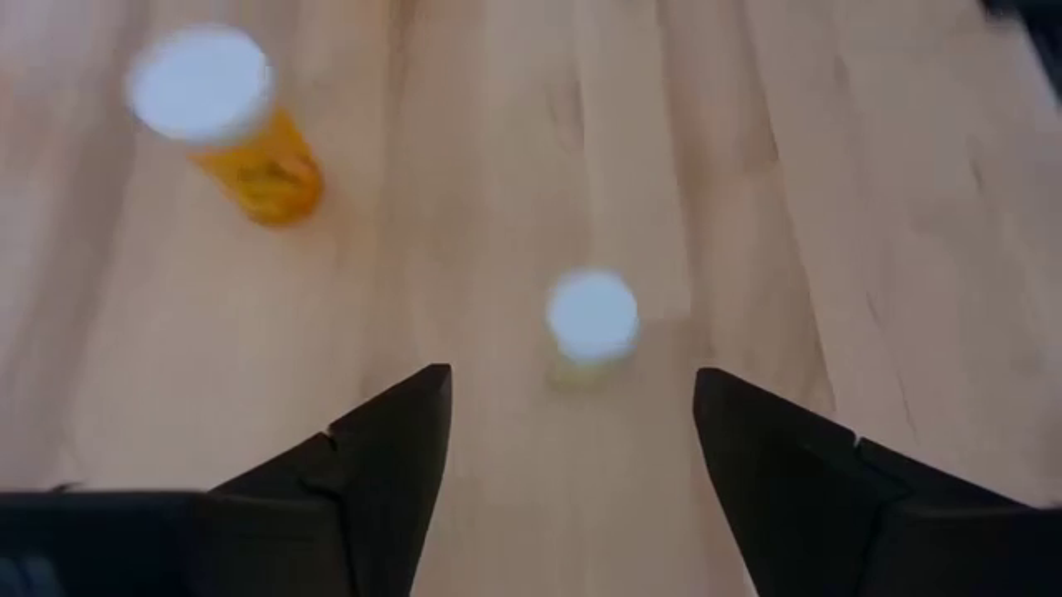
What width must the gripper clear to close on the small bottle near (201, 82)? In cm, please. Return JSON.
Answer:
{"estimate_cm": 3.9}
Estimate the camera's range to the small bottle near (201, 82). In cm, please. Return JSON.
Answer:
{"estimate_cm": 17.6}
